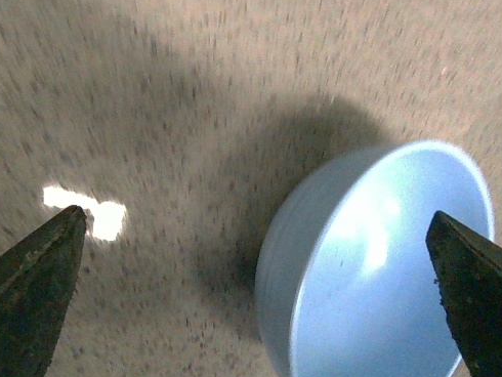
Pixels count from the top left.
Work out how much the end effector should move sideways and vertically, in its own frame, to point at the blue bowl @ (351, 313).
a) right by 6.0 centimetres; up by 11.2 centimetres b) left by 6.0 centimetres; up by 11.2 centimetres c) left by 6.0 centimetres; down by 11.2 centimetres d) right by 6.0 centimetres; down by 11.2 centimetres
d
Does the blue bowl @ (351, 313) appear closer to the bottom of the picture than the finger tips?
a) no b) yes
b
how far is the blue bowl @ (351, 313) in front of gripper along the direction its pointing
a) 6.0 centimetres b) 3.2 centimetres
a
